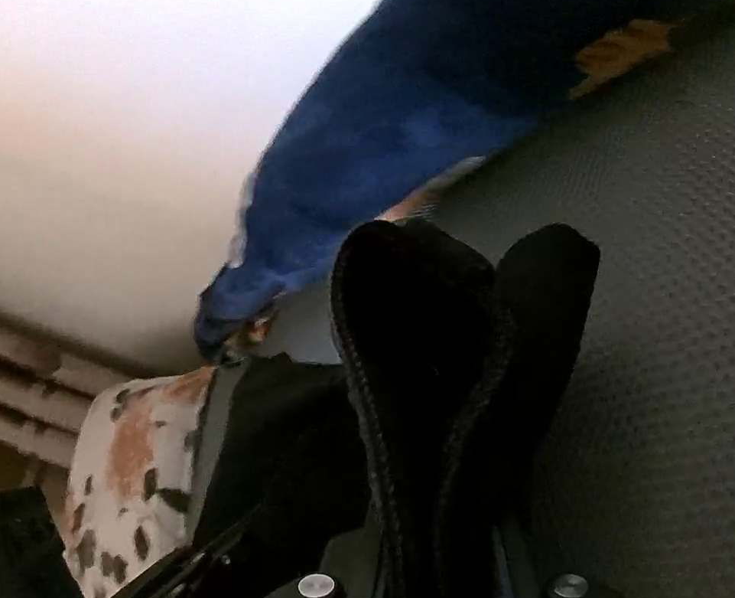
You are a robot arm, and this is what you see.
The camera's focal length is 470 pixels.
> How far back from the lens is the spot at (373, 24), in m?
0.262 m
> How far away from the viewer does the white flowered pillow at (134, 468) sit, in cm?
66.6 cm
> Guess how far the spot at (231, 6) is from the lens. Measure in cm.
31.7 cm
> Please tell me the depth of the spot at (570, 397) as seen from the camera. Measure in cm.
16.9 cm
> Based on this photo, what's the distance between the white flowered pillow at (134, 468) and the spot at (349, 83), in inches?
26.0 in
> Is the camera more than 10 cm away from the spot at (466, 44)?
yes
